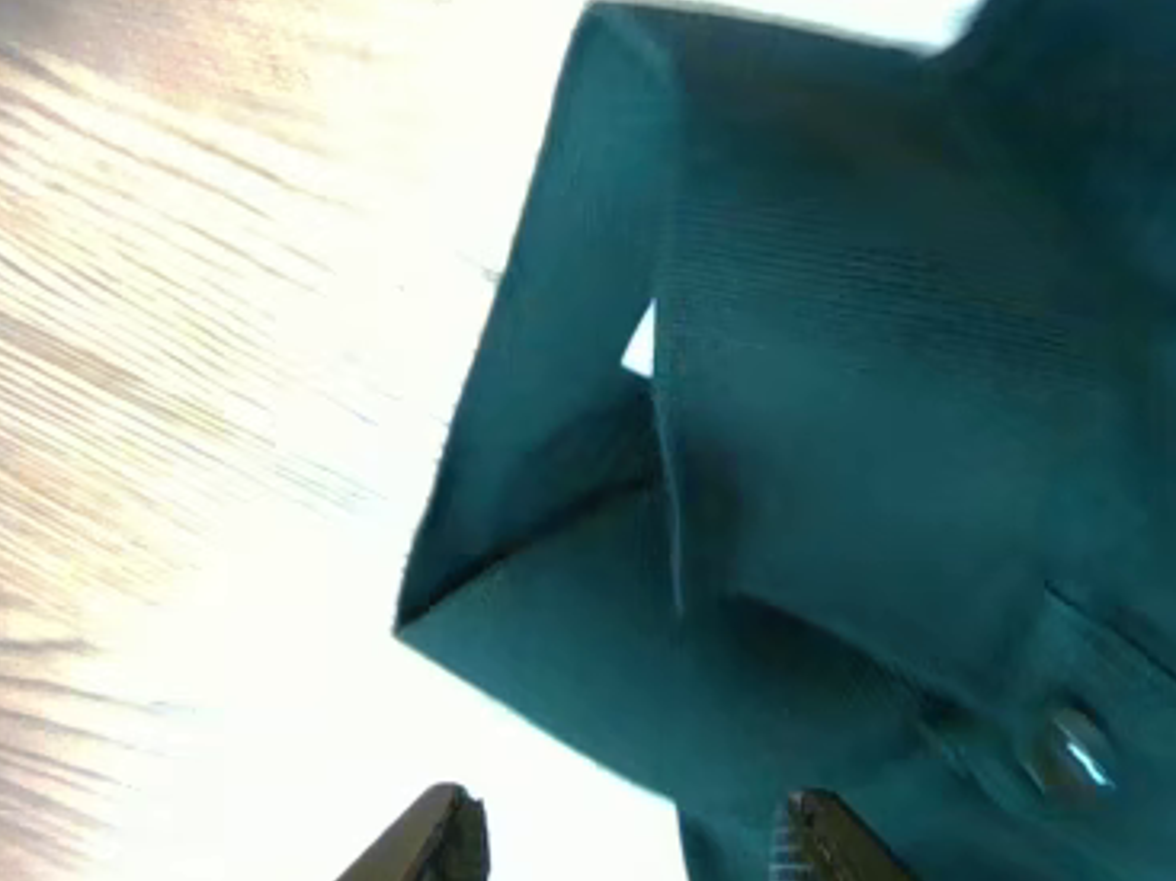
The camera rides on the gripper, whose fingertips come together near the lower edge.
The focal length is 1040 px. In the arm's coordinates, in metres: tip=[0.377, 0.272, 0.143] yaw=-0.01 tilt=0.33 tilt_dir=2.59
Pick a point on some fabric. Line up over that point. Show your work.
Fabric: at (1129, 434)
Going straight down, the gripper lands at: (808, 471)
Error right in the picture ~ 0.062 m
Error up in the picture ~ 0.010 m
Picture right, in the arm's axes = (cos(yaw), sin(yaw)) = (cos(-0.01), sin(-0.01)) = (1.000, -0.010)
Picture up, in the arm's axes = (-sin(yaw), cos(yaw)) = (0.010, 1.000)
Move = error right * picture right + error up * picture up = 0.062 * (1.000, -0.010) + 0.010 * (0.010, 1.000) = (0.062, 0.009) m
Target = tip + move = (0.377, 0.272) + (0.062, 0.009) = (0.439, 0.281) m
Distance to move = sqrt(0.062**2 + 0.009**2) = 0.063 m
Lined up to begin with (within 0.02 m)? 0.063 >= 0.02, so no
